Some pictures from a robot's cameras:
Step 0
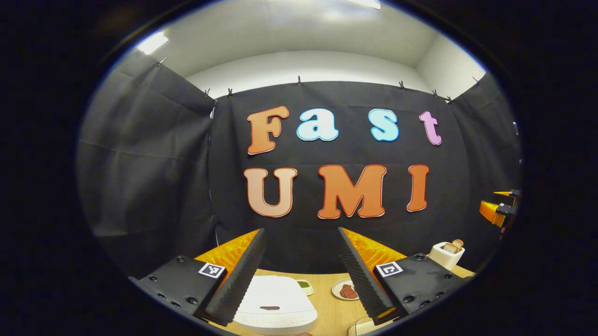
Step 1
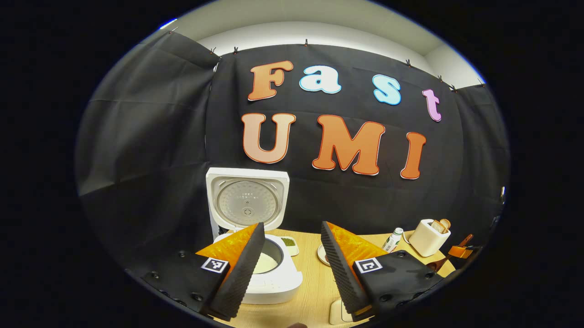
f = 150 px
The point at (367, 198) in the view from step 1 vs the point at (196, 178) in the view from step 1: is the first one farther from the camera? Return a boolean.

False

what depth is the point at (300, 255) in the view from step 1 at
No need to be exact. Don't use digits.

Fifty-three centimetres

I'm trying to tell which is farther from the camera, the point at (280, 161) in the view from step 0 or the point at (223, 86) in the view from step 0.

The point at (223, 86) in the view from step 0

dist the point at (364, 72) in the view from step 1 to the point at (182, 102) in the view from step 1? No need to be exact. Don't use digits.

One hundred eight centimetres

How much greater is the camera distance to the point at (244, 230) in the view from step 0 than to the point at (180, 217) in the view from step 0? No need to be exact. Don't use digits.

Twenty-eight centimetres

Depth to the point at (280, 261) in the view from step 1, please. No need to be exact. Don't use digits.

Thirty-two centimetres

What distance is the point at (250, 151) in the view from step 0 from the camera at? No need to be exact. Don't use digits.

Eighty-eight centimetres

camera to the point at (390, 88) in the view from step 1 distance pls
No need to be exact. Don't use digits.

Fifty-seven centimetres

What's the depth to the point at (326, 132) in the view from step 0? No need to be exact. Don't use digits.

Seventy-eight centimetres

